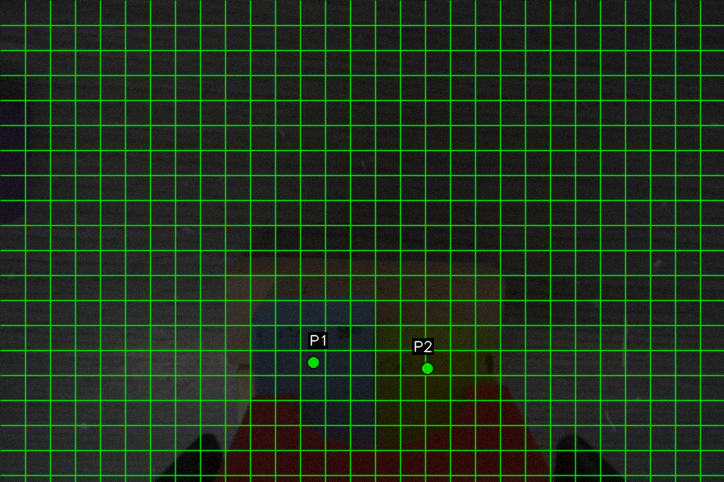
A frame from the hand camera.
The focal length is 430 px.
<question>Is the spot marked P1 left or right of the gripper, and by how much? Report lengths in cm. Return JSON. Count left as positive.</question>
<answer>{"left_cm": 1.7}</answer>
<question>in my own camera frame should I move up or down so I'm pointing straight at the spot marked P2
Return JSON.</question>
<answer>{"result": "up"}</answer>
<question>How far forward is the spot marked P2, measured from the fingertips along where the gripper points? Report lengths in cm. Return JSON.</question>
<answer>{"result_cm": 1.3}</answer>
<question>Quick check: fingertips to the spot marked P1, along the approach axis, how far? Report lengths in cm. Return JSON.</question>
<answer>{"result_cm": 1.3}</answer>
